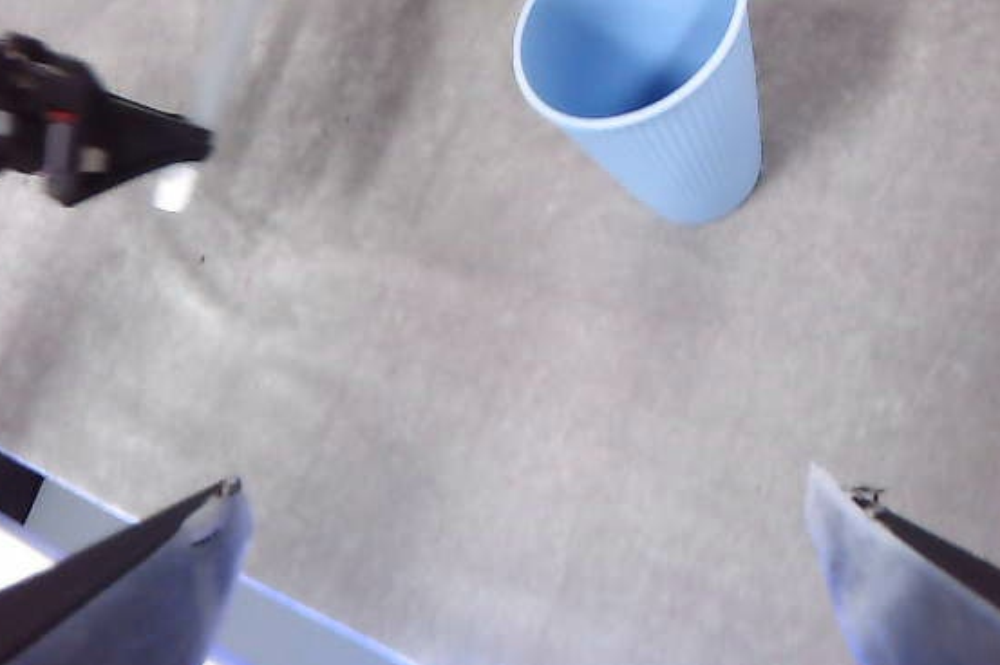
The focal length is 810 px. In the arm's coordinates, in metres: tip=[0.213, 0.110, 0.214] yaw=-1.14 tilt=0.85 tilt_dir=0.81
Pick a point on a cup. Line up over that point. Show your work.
Cup: pixel (646, 64)
Spot straight below the gripper: (744, 611)
Error right in the picture ≈ -0.012 m
Error up in the picture ≈ 0.221 m
Picture right, in the arm's axes = (cos(yaw), sin(yaw)) = (cos(-1.14), sin(-1.14)) = (0.418, -0.909)
Picture up, in the arm's axes = (-sin(yaw), cos(yaw)) = (0.909, 0.418)
Move = error right × picture right + error up × picture up = -0.012 × (0.418, -0.909) + 0.221 × (0.909, 0.418) = (0.196, 0.103) m
Target = tip + move = (0.213, 0.110) + (0.196, 0.103) = (0.409, 0.213) m
Distance to move = √(0.196² + 0.103²) = 0.221 m
Lined up before the move (within 0.02 m)? 0.221 ≥ 0.02, so no
